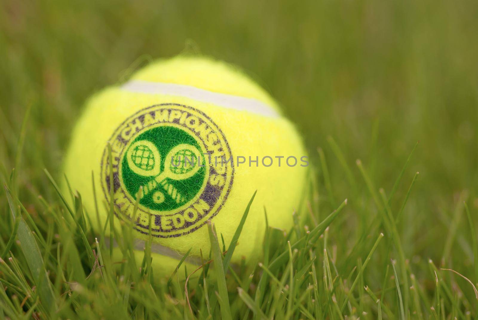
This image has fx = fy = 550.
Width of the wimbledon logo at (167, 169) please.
approximately 0.036 meters
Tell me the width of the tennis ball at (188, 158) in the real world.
approximately 0.067 meters
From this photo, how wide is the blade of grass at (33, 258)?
approximately 0.004 meters
